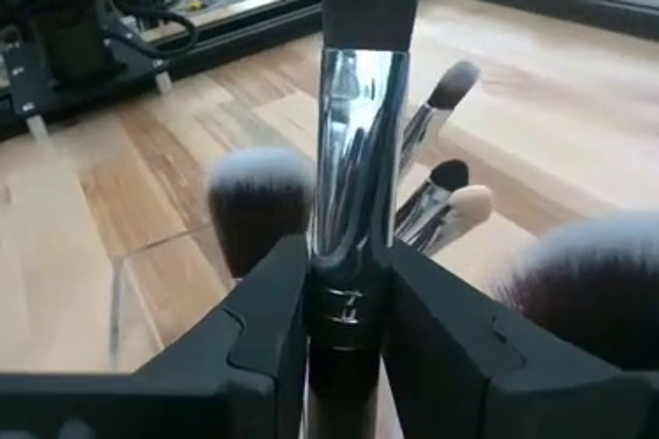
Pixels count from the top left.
sideways offset the thin brush at pixel [462, 74] vs gripper
Roughly is fine.
=> Probably 1 inch right.
if the hand moves 1.6 inches straight ahead, does it still fall short of the thin brush at pixel [462, 74]
Reply YES or NO.
=> NO.
In the image, to point at the thin brush at pixel [462, 74], up or down for the end effector?
=> Direction: up.
